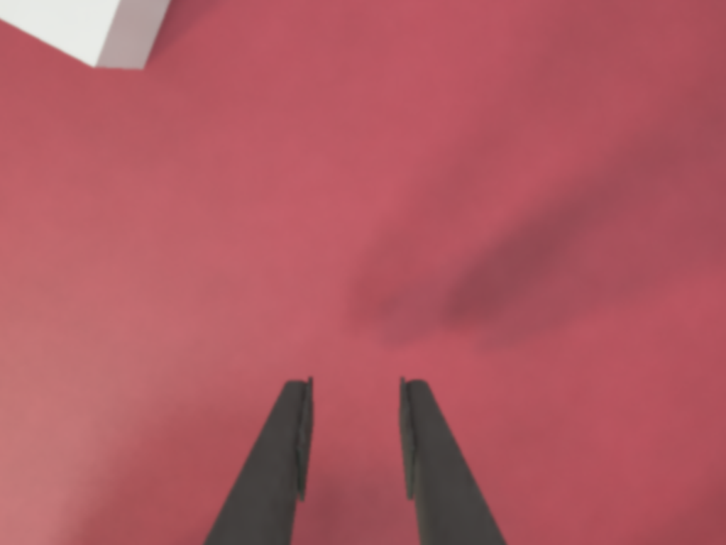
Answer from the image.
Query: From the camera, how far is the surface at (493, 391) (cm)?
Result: 18.7 cm
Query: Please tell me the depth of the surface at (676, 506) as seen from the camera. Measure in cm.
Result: 20.1 cm
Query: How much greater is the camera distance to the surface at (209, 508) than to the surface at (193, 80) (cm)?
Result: 4.6 cm
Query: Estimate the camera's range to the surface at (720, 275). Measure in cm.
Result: 17.3 cm
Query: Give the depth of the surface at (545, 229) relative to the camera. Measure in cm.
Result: 17.0 cm
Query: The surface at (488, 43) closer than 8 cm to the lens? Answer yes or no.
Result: No
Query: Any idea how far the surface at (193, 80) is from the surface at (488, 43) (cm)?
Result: 8.1 cm
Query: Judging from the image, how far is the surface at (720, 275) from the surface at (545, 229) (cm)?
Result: 5.8 cm
